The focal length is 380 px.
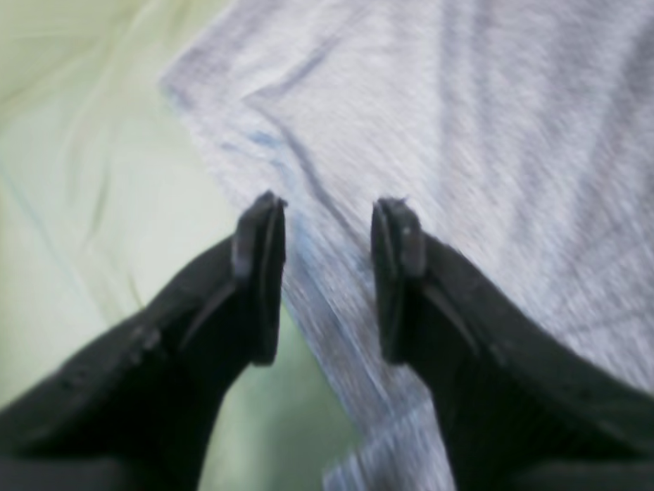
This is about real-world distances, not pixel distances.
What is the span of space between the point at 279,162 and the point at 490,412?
0.711 ft

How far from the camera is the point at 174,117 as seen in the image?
275 mm

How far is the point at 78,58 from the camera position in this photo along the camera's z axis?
30.0cm

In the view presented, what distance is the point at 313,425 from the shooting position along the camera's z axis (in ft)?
0.72

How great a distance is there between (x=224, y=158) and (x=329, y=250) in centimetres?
9.8

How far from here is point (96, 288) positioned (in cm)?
25.7

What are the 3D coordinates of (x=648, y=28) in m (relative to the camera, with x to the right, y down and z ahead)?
(0.186, -0.125, 0.217)

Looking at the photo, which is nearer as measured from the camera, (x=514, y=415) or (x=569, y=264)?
(x=514, y=415)

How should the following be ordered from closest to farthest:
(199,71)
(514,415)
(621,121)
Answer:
(514,415)
(621,121)
(199,71)

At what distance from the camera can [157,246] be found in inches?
10.06

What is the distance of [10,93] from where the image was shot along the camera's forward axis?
303 mm

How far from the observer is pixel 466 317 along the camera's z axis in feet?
0.22

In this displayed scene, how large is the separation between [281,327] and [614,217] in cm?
19.9

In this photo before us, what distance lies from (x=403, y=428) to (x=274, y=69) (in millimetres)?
245

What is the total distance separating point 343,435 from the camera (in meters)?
0.21

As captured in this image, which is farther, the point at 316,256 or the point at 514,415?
the point at 316,256

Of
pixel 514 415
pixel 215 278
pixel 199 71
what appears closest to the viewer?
pixel 514 415

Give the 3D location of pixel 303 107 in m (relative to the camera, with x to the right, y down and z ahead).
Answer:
(-0.016, -0.093, 0.261)

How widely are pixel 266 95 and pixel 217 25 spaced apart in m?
0.07

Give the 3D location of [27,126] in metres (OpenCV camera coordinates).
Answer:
(-0.227, -0.090, 0.293)

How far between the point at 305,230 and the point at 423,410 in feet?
0.41

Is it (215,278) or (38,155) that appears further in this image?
(38,155)

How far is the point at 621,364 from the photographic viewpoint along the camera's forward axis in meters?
0.20
